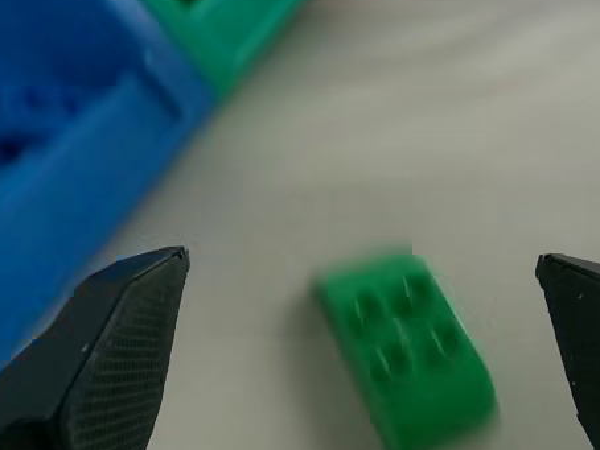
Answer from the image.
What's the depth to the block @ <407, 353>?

Around 0.139 meters.

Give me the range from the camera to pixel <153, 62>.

Around 0.162 meters.

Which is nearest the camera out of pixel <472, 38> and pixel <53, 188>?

Pixel <53, 188>.

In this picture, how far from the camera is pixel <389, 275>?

Around 0.155 meters.

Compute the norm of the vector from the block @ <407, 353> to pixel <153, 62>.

Around 0.114 meters.

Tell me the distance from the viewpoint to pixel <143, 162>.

Around 0.158 meters.

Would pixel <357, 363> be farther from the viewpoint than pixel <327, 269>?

No.

